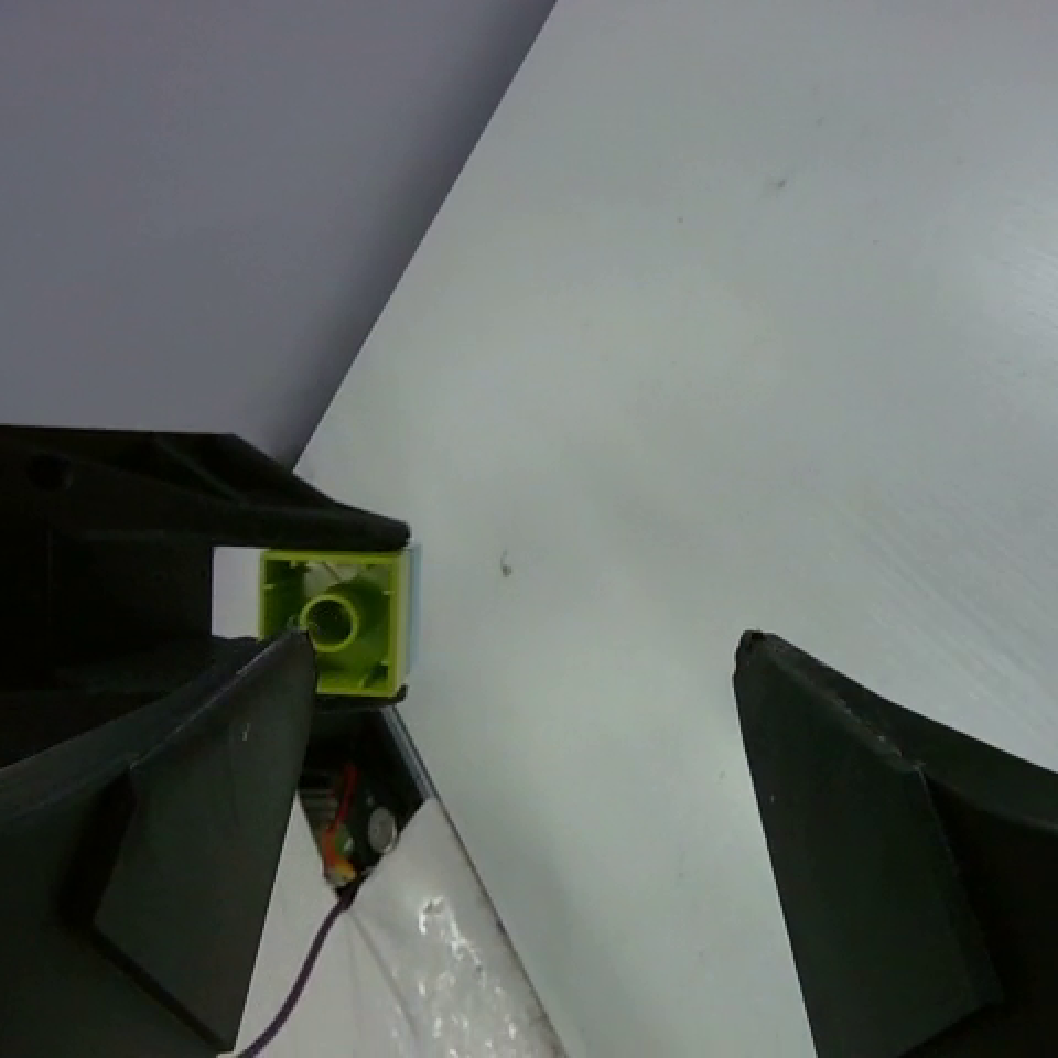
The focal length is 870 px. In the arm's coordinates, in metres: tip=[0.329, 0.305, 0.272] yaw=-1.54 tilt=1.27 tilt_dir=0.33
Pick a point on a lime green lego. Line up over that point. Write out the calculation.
Lime green lego: pixel (349, 596)
Spot straight below the gripper: (1018, 725)
Offset right in the image ≈ -0.059 m
Offset up in the image ≈ 0.019 m
Image right, in the arm's axes = (cos(yaw), sin(yaw)) = (cos(-1.54), sin(-1.54)) = (0.031, -1.000)
Image up, in the arm's axes = (-sin(yaw), cos(yaw)) = (1.000, 0.031)
Move = offset right · image right + offset up · image up = -0.059 · (0.031, -1.000) + 0.019 · (1.000, 0.031) = (0.017, 0.060) m
New position = tip + move = (0.329, 0.305) + (0.017, 0.060) = (0.346, 0.365) m
Length of the move = √(0.017² + 0.060²) = 0.062 m
Lined up before moving (within 0.02 m)? 0.062 ≥ 0.02, so no
